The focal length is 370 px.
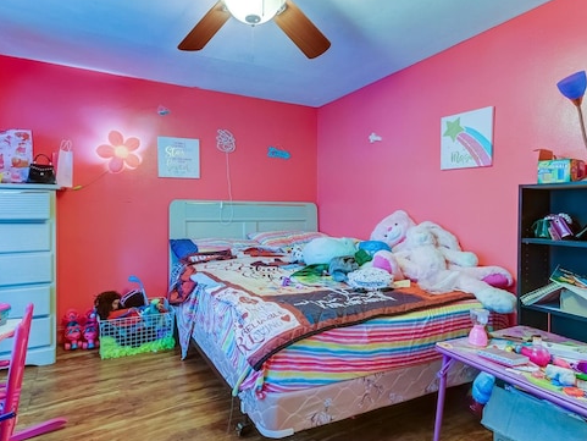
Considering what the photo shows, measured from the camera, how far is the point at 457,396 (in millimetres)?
2441

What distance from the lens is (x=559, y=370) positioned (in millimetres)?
1404

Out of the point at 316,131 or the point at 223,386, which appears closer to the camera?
the point at 223,386

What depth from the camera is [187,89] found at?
143 inches

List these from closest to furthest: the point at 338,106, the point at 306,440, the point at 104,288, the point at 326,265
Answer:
the point at 306,440 → the point at 326,265 → the point at 104,288 → the point at 338,106

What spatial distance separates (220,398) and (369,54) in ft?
8.85

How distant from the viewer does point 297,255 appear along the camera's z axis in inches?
125

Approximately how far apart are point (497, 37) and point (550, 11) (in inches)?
12.8

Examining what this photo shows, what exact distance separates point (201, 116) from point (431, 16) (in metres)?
2.30

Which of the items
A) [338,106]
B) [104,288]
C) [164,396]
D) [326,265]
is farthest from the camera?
[338,106]

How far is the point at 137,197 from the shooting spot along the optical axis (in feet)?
11.3

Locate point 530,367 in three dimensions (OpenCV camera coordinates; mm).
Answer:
(930, 575, 1494)

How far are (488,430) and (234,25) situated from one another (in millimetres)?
2843

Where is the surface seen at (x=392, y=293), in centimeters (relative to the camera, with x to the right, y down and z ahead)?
(59, 43, 223)

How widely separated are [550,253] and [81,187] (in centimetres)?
355

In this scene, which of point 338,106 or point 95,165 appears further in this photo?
point 338,106

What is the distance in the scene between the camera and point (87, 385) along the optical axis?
97.9 inches

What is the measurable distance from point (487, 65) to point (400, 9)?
0.77 m

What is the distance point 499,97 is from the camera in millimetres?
2466

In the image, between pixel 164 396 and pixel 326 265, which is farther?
pixel 326 265

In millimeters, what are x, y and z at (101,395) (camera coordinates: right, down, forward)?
(-1229, 1115, 2364)

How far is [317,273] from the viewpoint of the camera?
276 cm

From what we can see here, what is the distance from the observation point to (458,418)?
7.18 ft
